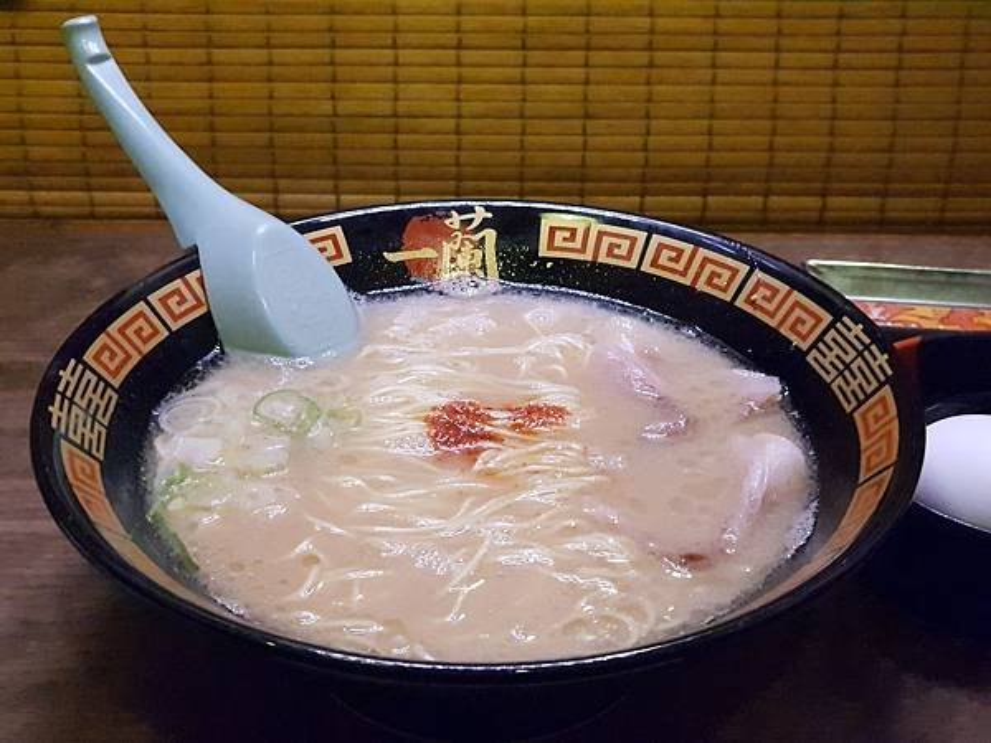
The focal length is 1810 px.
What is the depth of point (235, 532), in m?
0.44
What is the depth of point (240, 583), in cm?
42.0
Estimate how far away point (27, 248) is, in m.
0.62
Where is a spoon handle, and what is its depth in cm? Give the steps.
Position in the image: (142, 134)
Edge pixels: (66, 22), (203, 223)
Apparent size = sqrt((203 - 66)**2 + (223 - 22)**2) = 243 px
Physical size ~ 6.9 cm
Distance = focal length * physical size / apparent size = 1810 * 6.9 / 243 = 51.4 cm
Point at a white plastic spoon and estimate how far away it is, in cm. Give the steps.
Position in the image: (222, 230)
Edge pixels: (63, 25), (327, 352)
Apparent size = sqrt((327 - 63)**2 + (352 - 25)**2) = 420 px
Physical size ~ 11.8 cm
Distance = focal length * physical size / apparent size = 1810 * 11.8 / 420 = 50.9 cm
